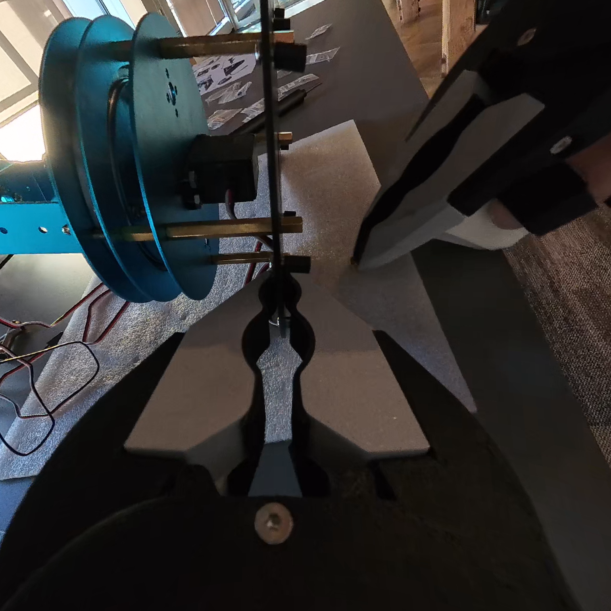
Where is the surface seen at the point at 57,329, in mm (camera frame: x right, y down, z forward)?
(-226, 22, 275)

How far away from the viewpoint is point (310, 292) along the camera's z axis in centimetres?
11.4

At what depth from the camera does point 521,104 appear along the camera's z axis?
0.395 ft

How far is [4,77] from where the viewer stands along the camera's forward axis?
3.250m

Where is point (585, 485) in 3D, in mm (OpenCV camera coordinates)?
(90, 58, 112)

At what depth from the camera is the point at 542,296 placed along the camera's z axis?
128.5cm

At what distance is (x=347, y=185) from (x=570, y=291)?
138.0cm

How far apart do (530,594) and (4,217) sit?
0.198 metres

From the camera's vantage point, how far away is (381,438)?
0.068 m

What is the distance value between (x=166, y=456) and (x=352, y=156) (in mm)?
290

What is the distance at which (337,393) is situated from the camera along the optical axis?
7.7 cm

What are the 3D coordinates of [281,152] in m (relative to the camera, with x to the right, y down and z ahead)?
(-0.028, -0.167, 0.343)

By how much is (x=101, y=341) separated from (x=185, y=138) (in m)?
0.182

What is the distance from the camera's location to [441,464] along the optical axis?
6.4cm

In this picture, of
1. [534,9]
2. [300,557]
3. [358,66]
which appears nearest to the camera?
[300,557]

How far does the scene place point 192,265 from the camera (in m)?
0.131

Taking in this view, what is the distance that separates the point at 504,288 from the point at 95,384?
25.4 centimetres

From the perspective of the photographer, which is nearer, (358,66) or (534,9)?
(534,9)

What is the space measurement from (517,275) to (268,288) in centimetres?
152.5

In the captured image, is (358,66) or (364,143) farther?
(358,66)

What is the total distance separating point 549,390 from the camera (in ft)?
0.430

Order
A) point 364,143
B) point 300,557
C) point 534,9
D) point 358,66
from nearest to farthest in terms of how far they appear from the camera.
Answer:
point 300,557, point 534,9, point 364,143, point 358,66

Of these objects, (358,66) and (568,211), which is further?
(358,66)
